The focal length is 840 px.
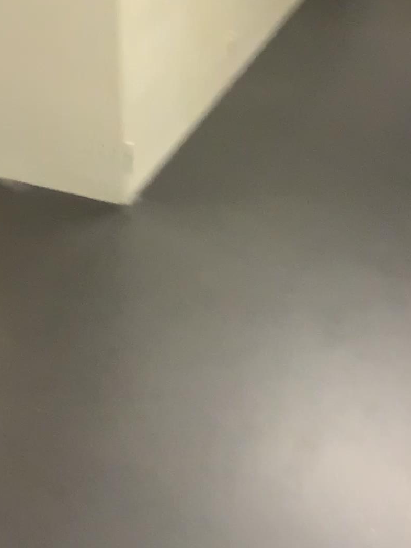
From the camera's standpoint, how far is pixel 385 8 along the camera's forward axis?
420 cm

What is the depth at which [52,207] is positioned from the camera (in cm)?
257

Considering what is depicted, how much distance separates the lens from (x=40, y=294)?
7.31ft

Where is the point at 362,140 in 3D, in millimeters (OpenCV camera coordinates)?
(567, -481, 3006)

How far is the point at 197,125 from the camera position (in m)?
3.00

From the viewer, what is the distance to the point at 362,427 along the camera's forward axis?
1877 mm

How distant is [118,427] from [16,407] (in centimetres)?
24

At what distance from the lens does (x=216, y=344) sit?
2.08 meters

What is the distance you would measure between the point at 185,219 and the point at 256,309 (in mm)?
464

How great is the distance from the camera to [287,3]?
3.83 m

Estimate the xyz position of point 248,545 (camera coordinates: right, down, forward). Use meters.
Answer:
(0.08, 0.51, 1.62)

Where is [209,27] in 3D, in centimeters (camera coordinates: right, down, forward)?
(1, -82, 276)

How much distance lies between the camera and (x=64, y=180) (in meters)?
2.62

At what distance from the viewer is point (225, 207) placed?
2.60 m
